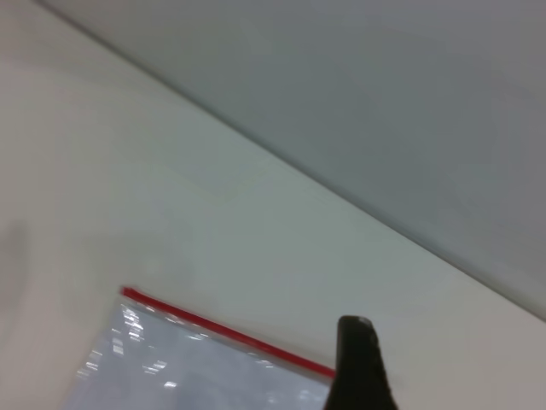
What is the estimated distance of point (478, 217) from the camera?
1.635 ft

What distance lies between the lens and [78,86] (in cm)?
79.6

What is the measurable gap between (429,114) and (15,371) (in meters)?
0.52

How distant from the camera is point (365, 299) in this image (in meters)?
0.59

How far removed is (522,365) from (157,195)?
46.9 cm

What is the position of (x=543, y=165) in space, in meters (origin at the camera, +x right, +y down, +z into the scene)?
(0.201, -0.032, 0.384)

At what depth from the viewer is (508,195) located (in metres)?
0.44

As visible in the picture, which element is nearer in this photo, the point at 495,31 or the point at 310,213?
the point at 495,31

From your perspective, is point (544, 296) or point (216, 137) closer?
point (544, 296)

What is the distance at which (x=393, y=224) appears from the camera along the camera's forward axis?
0.62m

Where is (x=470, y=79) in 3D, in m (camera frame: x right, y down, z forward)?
(0.140, -0.091, 0.364)

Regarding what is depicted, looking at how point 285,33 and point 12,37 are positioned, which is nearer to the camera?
point 285,33

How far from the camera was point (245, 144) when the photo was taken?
28.02 inches

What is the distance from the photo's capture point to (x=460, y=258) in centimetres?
58.6

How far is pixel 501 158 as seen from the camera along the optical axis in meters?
0.41

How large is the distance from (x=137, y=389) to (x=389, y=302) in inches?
11.51

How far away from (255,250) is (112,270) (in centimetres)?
17.7
